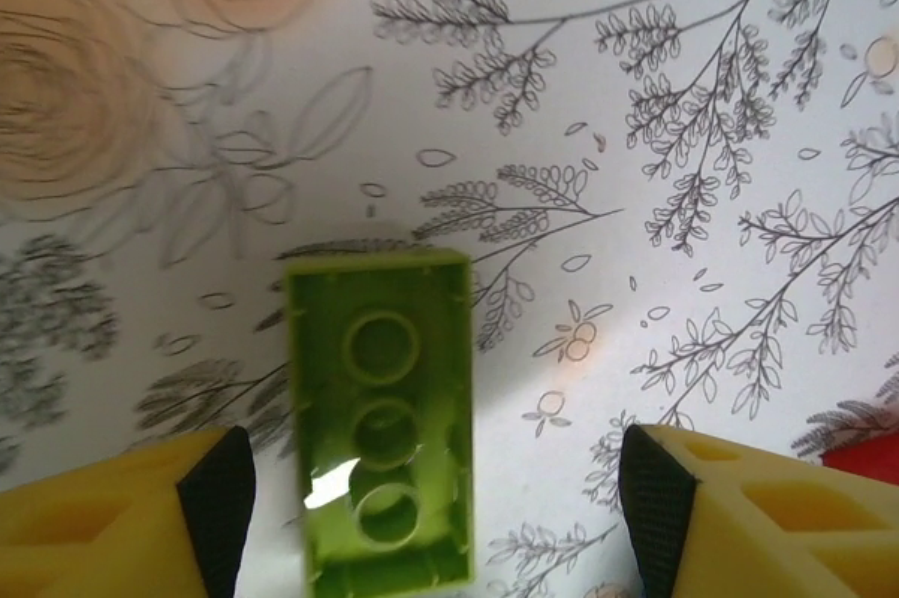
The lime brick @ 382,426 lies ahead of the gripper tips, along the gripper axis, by 1.0cm.
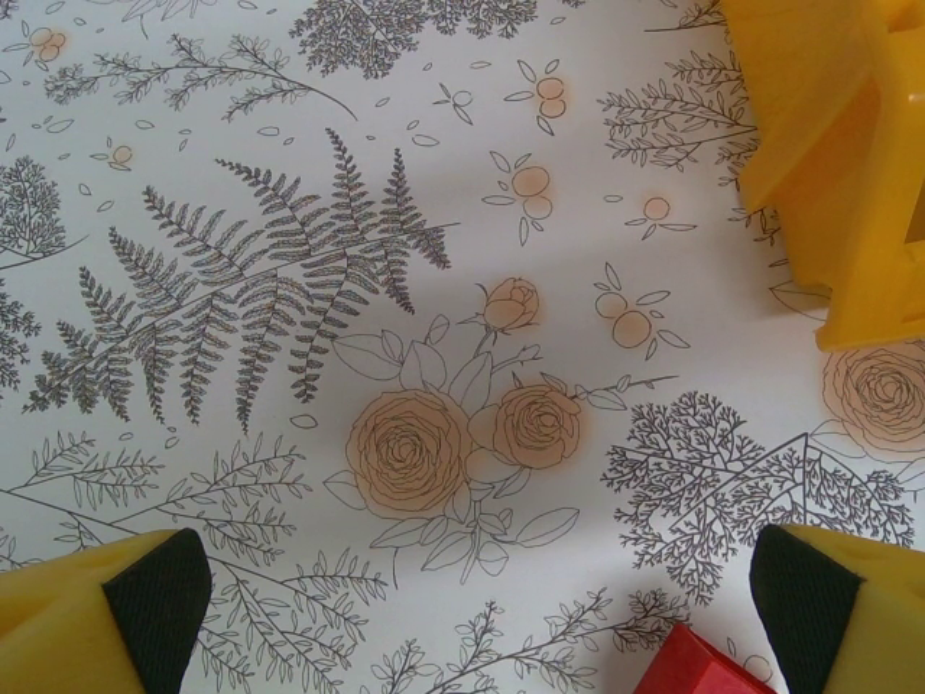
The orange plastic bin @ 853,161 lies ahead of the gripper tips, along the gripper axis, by 6.6cm.
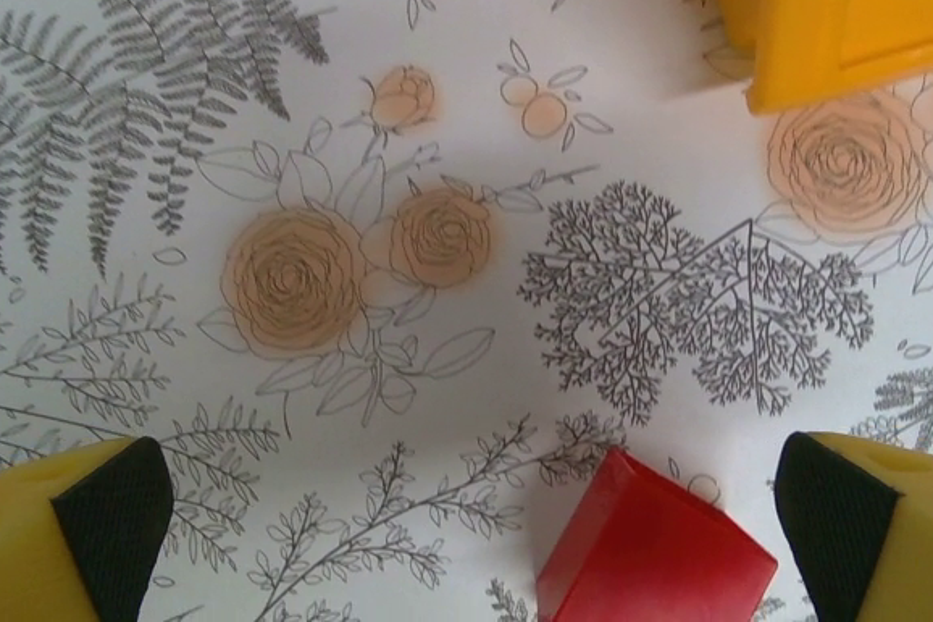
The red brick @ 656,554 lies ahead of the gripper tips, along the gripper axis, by 1.6cm.
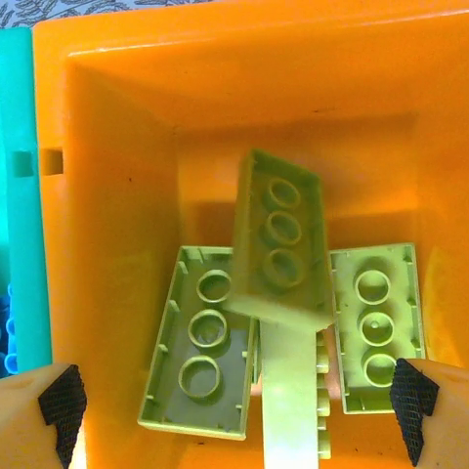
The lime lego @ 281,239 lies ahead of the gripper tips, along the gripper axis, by 3.1cm.
